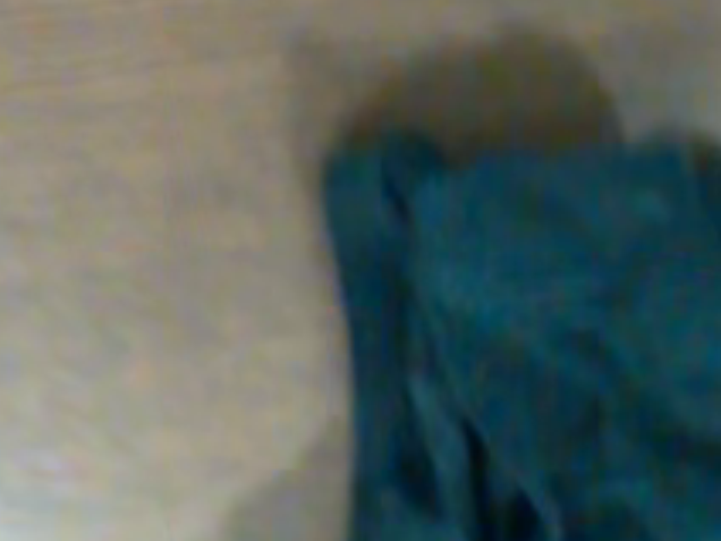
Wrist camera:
**Question:** Checking: how far is the spot at (539, 56) from the spot at (232, 42)? (Unit: inches)
**Answer:** 3.2

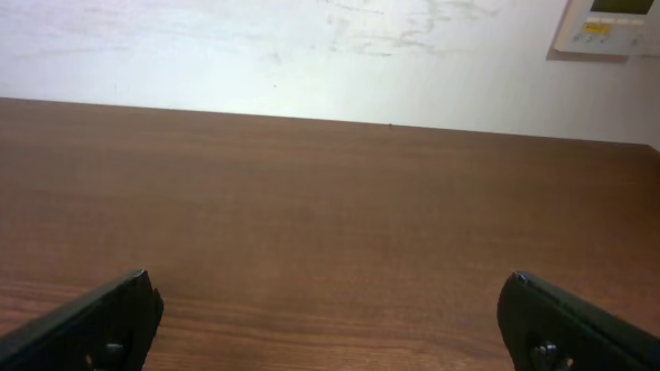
**Question:** Checking: how far is the spot at (266, 241) from the spot at (45, 49)? (Unit: inches)
**Answer:** 20.0

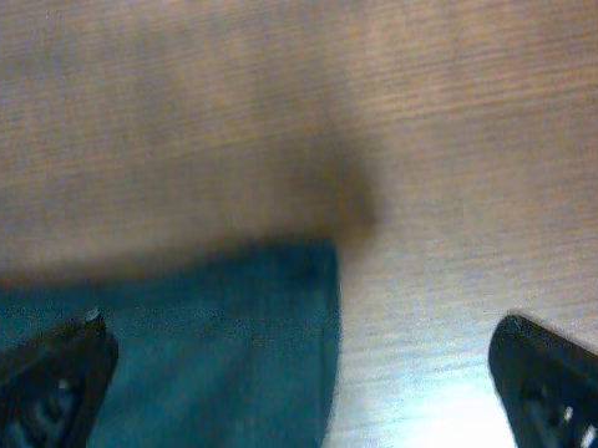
**Question:** Checking: how far is the spot at (23, 188) from the spot at (267, 36)? (Unit: inches)
**Answer:** 3.9

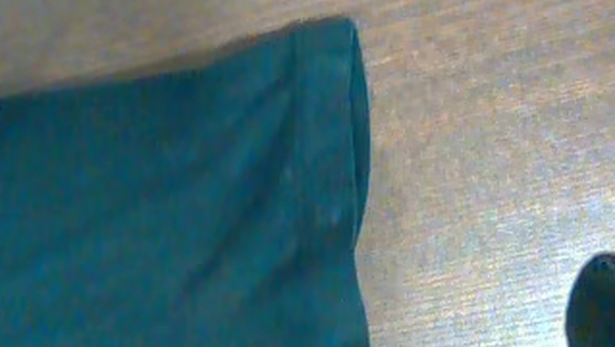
**Question:** Checking: how far is the spot at (18, 253) from the spot at (536, 334)? (Unit: inches)
**Answer:** 8.4

